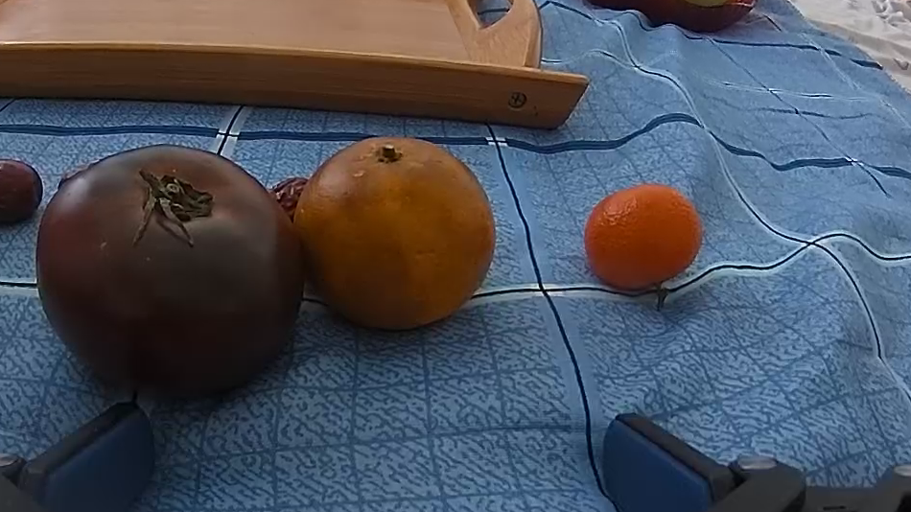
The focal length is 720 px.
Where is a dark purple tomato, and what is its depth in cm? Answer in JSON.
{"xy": [170, 268], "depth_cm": 14.2}
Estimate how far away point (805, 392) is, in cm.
15.4
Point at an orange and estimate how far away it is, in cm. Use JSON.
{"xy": [395, 232], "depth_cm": 16.4}
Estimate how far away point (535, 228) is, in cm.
23.0
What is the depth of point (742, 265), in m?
0.211
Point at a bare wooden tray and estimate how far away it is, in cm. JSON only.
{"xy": [214, 16], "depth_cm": 38.5}
